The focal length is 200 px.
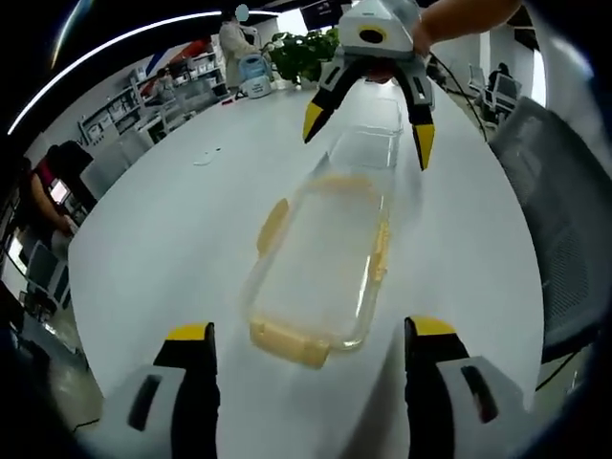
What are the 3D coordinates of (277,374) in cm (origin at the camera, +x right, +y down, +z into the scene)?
(-2.5, 11.4, 12.8)

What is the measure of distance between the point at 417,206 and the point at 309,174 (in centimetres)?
15.0

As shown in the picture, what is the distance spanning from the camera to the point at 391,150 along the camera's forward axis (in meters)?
0.294

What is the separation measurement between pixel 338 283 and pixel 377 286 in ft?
0.110

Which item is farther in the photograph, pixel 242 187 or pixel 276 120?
pixel 276 120

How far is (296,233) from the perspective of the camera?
21.2cm

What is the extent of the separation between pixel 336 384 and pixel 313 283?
0.090m

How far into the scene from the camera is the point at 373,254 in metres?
0.182

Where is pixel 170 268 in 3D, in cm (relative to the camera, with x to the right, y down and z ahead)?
(-17.7, 5.0, 21.0)

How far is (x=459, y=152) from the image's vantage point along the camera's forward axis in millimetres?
276

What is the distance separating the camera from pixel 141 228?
11.00 inches

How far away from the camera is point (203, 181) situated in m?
0.324

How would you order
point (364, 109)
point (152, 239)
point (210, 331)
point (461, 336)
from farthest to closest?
point (364, 109) → point (152, 239) → point (461, 336) → point (210, 331)

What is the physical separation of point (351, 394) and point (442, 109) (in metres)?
0.684

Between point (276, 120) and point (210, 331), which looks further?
point (276, 120)

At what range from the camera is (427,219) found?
198mm

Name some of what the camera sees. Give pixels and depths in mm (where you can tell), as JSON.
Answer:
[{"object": "clear plastic container", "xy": [320, 253]}, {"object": "grey chair", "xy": [555, 191]}, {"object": "white table", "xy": [191, 220], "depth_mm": 259}, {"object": "clear flat lid", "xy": [368, 148]}]

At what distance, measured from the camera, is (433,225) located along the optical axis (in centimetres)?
19.2
